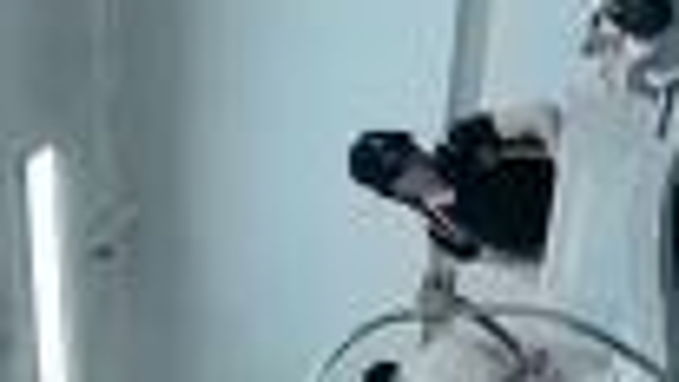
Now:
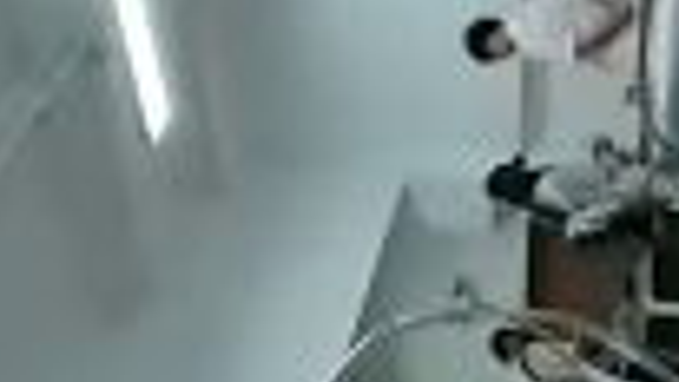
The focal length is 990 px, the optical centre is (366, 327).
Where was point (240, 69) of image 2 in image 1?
out of view
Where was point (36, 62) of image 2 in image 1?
out of view
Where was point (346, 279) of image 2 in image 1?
out of view
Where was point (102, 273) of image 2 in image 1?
out of view
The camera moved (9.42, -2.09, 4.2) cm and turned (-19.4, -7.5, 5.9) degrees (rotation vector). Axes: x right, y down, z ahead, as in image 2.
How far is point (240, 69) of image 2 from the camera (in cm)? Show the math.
Match in image 1: out of view, so can't triangulate
Depth by eye ≈ 541.0 cm
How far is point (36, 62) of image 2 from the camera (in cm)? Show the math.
Match in image 1: out of view, so can't triangulate
Depth by eye ≈ 437.8 cm
